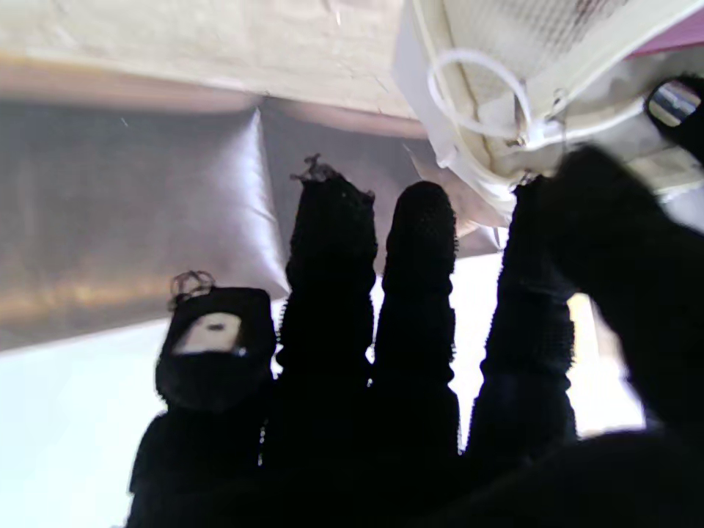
Are the camera and the point at (422, 320) separated by more than 50 mm? Reply YES or NO. -> YES.
What is the depth value of the point at (56, 362)? I need it in millimetres. A rough figure will do. Digits only. -> 301
For this image, is the camera closer to the point at (243, 247) or not, when compared with the point at (38, 268)? Reply YES or NO. -> NO.
Between the point at (20, 292) and the point at (243, 247), what's the distance? I need it in millimetres. A rough figure will do. Digits only. -> 169
Need depth of the point at (175, 98) from the camera. I need it in millimetres. A rough figure will do. Digits only. -> 377
Tell me how far into the scene the point at (20, 292) sits, measured from the camera. I need it in millimetres. A rough figure will do. Digits only. -> 296
What distance separates the point at (372, 37) from the camera? I need it in millimetres. A rough figure will do. Digits only. -> 318
